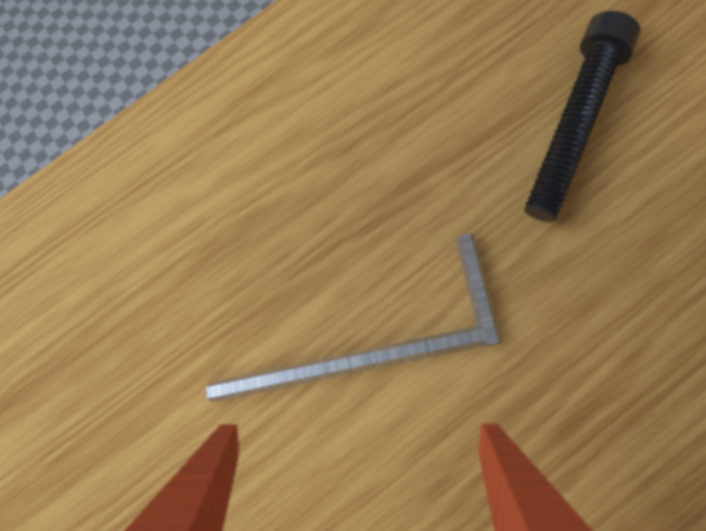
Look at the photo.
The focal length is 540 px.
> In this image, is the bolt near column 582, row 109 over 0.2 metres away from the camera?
No.
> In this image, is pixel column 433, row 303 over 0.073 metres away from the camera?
Yes.
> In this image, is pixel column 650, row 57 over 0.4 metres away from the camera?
No.
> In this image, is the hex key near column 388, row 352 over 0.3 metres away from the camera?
No.
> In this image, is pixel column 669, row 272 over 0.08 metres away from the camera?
Yes.
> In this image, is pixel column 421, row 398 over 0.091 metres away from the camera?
Yes.
